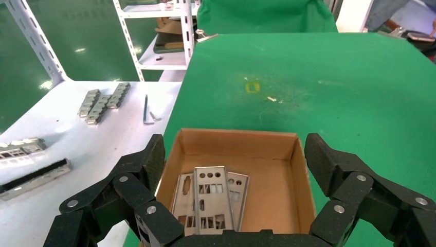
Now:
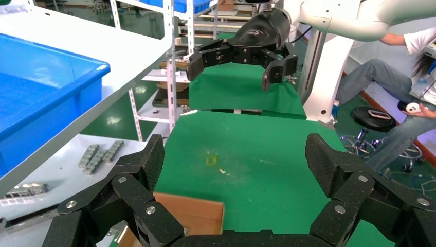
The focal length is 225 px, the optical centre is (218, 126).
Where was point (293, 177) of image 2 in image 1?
[370, 98]
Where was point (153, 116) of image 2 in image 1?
[158, 63]
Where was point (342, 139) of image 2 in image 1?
hidden
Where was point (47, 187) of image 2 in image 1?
[44, 143]
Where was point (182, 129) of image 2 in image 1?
[204, 56]
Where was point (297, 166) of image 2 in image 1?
[372, 85]
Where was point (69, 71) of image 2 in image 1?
out of view
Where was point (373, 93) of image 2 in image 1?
[401, 20]
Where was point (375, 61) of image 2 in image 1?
out of view
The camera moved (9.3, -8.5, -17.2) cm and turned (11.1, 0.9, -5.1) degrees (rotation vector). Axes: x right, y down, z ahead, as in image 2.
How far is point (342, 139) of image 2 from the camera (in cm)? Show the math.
In image 1: hidden, so can't triangulate
Estimated depth: about 224.3 cm
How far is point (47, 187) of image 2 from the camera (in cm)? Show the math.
In image 1: (44, 143)
Lens distortion: small
Without the rotation = (44, 143) rotated by (-11.1, -0.9, 5.1) degrees = (31, 172)
Parallax in x = 31 - 47 = -16 px
Pixels from centre = 31 - 218 = -187 px
Depth = (focal length * move right - pixels from centre * move ahead) / parallax = (225 * 9.3 - (-187) * (-17.2)) / (-16) = (2092.5 - 3216.4) / (-16) = -1123.9 / (-16) = 70.2 cm
